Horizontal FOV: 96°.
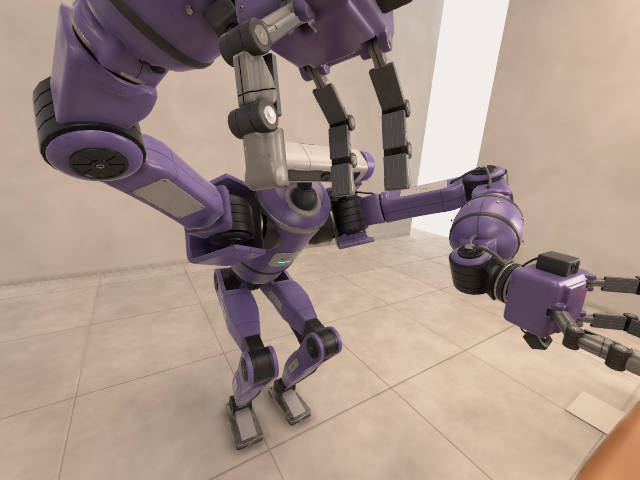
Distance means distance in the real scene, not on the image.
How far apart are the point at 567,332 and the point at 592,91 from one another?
287.5 cm

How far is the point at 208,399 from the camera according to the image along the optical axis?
1.218m

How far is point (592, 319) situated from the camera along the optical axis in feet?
1.282

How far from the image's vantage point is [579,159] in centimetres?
229.2

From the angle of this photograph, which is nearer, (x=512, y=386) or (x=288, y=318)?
(x=288, y=318)

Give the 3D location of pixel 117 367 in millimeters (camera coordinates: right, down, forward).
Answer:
(-953, 600, 1364)

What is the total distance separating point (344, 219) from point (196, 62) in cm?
62.6

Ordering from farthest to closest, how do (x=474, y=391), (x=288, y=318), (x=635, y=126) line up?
(x=635, y=126), (x=474, y=391), (x=288, y=318)

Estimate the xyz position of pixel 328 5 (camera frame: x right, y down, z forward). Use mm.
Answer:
(5, -138, 171)

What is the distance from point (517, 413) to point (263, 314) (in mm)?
1409

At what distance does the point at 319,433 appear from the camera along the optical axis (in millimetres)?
1097

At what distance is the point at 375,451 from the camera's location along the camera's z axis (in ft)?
3.418

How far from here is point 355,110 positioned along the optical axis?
3.258m

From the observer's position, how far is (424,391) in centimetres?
133.4

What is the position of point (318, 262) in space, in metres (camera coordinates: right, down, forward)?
(-0.015, 0.228, 2.935)

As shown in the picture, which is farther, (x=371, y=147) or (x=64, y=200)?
(x=371, y=147)

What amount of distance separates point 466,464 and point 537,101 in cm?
281.3

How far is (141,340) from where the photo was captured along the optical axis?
156.7 centimetres

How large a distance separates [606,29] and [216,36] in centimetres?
315.8

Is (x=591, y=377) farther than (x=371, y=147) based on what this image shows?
No

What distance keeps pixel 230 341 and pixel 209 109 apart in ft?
6.369

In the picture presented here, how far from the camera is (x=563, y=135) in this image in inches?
93.00

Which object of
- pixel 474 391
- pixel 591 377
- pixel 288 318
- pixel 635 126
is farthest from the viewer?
pixel 635 126
